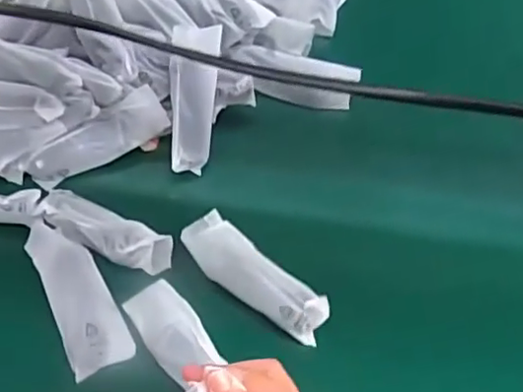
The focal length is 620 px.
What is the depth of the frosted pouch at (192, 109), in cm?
64.9
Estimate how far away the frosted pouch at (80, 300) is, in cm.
56.7
